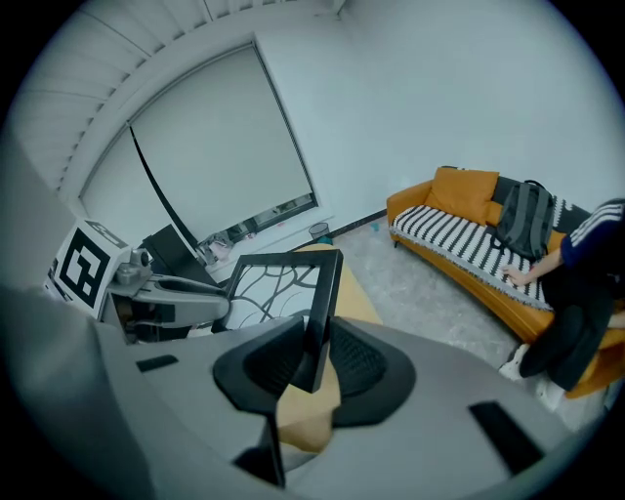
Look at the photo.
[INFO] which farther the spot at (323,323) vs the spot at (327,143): The spot at (327,143).
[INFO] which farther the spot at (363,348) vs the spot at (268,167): The spot at (268,167).
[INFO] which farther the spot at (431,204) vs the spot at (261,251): The spot at (261,251).
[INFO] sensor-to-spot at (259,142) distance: 129 cm.
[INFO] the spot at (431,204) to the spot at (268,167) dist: 159 cm.
